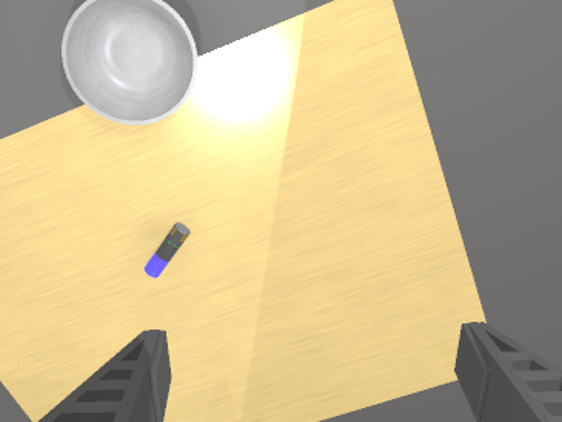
Compare the depth of pixel 482,200 and the bowl @ 130,57; which is closer to the camera? Answer in a sentence. -> Comparing pixel 482,200 with the bowl @ 130,57, the nearer to the camera is the bowl @ 130,57.
From the camera, how far is pixel 504,228? Answer in a sentence. -> Pixel 504,228 has a depth from the camera of 0.471 metres.
What depth does the camera see the battery @ 167,250 at? Answer in a sentence. -> Looking through the camera, the battery @ 167,250 is about 0.450 metres away.
From this vantage point, how far off is pixel 250,151? Answer in a sentence. -> The distance between the lens and pixel 250,151 is 0.430 metres.
Work out how far pixel 228,338 is from the battery @ 167,250. Answer in a sentence. -> The vector from pixel 228,338 to the battery @ 167,250 has a length of 0.112 metres.
